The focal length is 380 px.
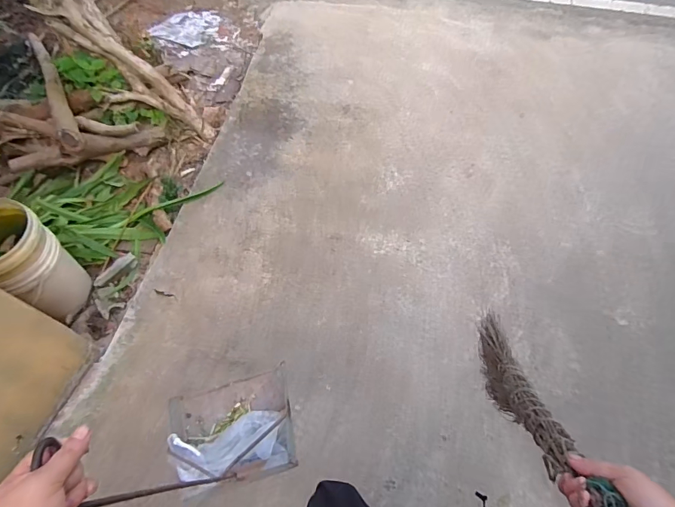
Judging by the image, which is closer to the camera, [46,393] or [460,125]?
[46,393]

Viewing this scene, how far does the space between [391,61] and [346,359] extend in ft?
5.88

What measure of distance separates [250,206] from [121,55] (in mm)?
967

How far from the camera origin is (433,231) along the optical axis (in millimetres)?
1690

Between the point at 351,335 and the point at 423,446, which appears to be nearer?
the point at 423,446

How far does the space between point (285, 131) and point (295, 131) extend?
58 millimetres

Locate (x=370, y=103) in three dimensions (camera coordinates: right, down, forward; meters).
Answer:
(0.182, -0.823, 2.097)

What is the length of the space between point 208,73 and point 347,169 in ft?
3.90

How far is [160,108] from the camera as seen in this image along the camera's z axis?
198.4 cm

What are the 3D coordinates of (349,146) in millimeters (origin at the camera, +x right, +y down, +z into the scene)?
(59, -542, 1945)

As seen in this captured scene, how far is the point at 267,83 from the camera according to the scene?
223.5 centimetres

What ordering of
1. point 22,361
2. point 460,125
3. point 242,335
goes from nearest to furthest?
point 22,361, point 242,335, point 460,125

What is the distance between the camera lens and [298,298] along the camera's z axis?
1530 mm

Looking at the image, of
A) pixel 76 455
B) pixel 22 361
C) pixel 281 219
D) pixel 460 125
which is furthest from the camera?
pixel 460 125

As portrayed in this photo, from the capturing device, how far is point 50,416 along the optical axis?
1297 millimetres

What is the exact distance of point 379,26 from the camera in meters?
2.45

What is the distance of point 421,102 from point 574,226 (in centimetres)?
102.6

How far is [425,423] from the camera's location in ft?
4.17

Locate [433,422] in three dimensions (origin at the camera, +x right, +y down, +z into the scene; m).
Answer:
(0.320, 0.559, 1.269)

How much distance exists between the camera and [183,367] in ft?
4.60

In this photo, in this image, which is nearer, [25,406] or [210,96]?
[25,406]

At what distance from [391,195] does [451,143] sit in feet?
1.56

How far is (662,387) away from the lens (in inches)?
51.20
